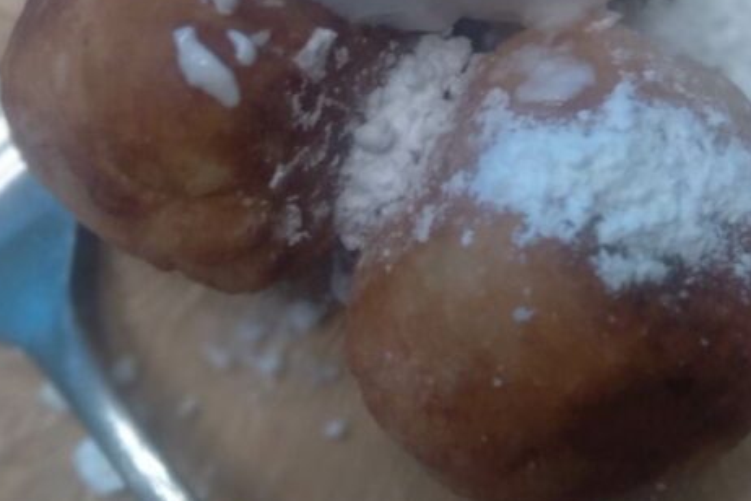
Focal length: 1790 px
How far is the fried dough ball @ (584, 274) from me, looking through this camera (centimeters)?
Around 16.9 cm.
